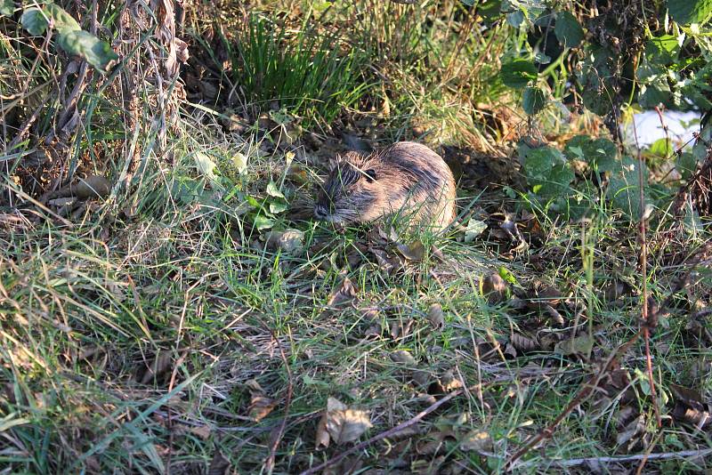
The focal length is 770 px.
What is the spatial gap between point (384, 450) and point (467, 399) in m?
0.38

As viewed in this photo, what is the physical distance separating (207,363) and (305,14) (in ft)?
8.69

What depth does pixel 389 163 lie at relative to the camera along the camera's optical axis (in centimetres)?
385

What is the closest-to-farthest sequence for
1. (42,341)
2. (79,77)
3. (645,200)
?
(42,341)
(79,77)
(645,200)

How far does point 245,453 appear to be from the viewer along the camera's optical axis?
8.29 ft

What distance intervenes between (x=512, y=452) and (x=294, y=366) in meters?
0.81

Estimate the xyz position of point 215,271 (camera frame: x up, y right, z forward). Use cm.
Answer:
(-14, -57, 314)

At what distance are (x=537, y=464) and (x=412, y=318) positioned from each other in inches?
30.3

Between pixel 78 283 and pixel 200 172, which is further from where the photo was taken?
pixel 200 172

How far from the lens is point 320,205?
11.8 ft

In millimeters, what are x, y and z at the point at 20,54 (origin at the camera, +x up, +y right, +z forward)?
(810, -1484, 3398)

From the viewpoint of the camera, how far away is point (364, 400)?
2693 mm

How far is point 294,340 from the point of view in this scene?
2.92 m

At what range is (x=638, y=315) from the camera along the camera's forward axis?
323 centimetres

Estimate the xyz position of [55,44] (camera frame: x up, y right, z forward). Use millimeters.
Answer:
(776, -1210, 3090)

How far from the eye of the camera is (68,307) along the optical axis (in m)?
2.74

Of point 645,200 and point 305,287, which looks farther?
point 645,200

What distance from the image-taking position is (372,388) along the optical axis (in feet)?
9.03

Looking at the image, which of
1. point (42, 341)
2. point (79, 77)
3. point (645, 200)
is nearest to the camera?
point (42, 341)

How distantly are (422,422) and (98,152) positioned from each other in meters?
1.85

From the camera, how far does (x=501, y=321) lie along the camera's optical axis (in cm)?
322

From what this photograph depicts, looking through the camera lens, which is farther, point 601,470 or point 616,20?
point 616,20

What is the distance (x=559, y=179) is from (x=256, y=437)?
2.13m
